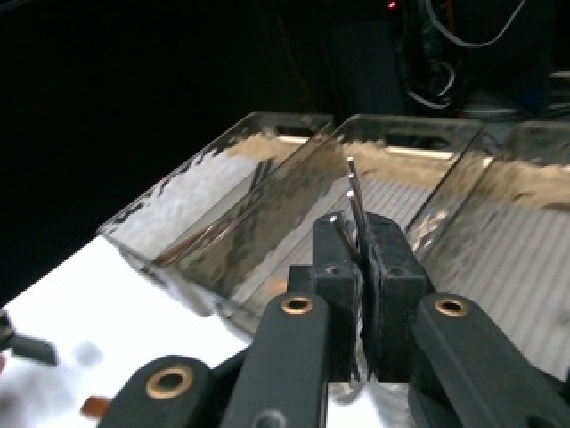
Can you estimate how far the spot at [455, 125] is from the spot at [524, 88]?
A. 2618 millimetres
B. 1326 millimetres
B
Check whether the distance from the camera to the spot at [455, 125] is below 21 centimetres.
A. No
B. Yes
A
